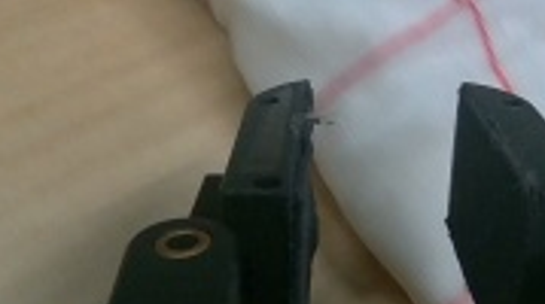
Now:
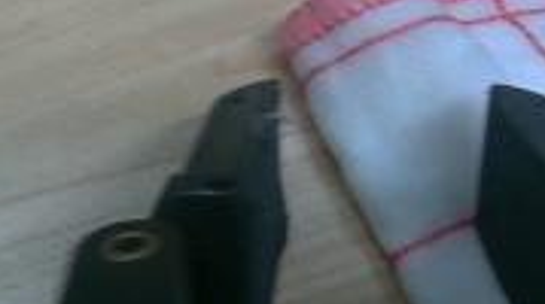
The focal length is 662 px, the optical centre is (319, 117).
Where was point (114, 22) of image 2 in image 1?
out of view
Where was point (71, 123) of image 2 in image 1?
out of view
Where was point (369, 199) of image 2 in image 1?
out of view
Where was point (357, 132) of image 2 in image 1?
out of view
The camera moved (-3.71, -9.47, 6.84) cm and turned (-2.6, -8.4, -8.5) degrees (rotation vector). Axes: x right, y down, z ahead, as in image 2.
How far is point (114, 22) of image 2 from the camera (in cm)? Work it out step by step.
In image 1: out of view, so can't triangulate
Estimated depth ~ 12.1 cm
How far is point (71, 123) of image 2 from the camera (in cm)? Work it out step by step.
In image 1: out of view, so can't triangulate
Estimated depth ~ 11.0 cm
